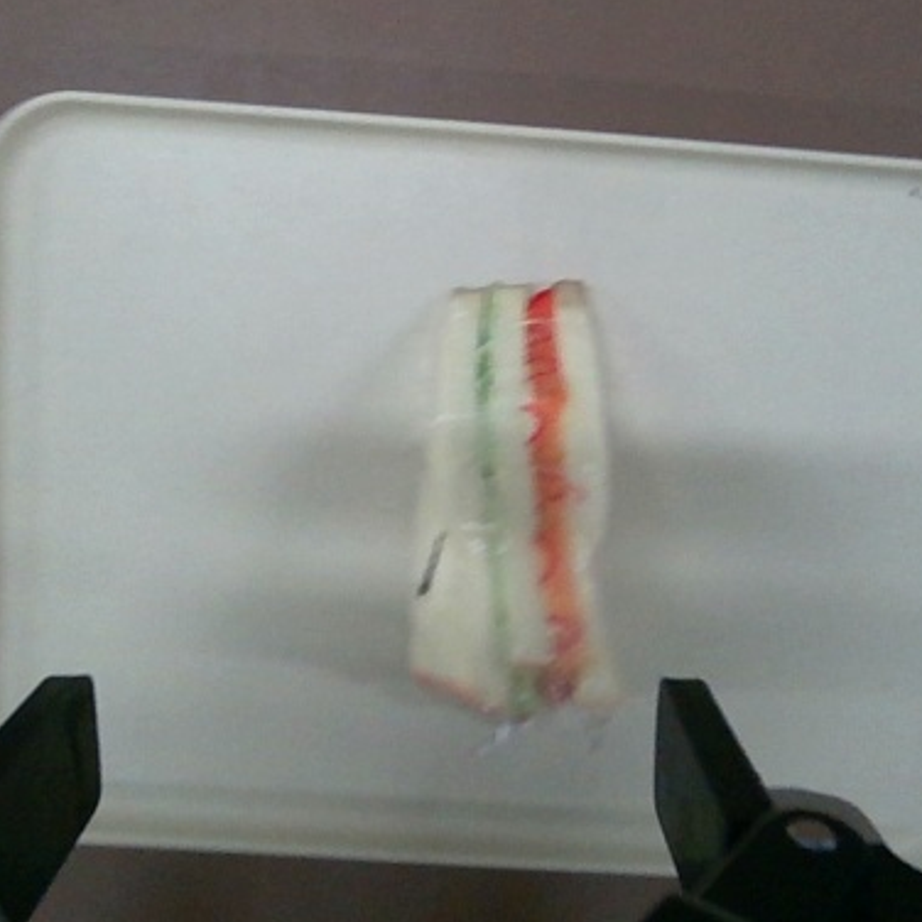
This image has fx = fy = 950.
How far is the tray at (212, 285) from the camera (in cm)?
34.7
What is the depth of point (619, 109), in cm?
32.5
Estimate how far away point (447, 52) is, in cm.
32.3
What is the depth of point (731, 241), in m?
0.330
